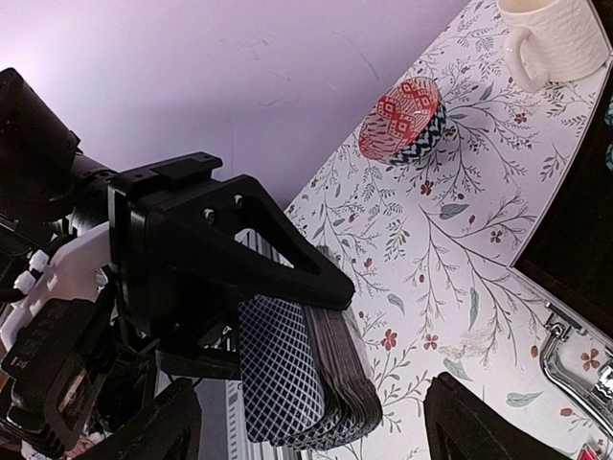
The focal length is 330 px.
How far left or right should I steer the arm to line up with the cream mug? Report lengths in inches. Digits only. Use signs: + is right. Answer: 8.3
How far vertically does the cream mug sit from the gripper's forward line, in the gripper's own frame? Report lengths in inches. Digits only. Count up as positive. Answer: 6.1
